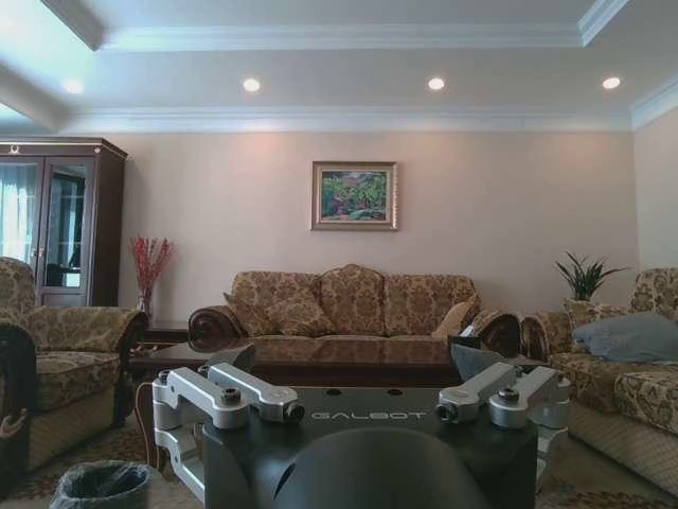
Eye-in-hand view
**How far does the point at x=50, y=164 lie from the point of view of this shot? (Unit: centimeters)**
355

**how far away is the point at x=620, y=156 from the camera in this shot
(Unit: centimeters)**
380

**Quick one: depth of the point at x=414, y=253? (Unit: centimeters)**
379

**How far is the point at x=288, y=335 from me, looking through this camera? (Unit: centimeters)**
310

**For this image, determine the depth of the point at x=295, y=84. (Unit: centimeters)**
348

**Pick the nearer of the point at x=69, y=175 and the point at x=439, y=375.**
point at x=439, y=375

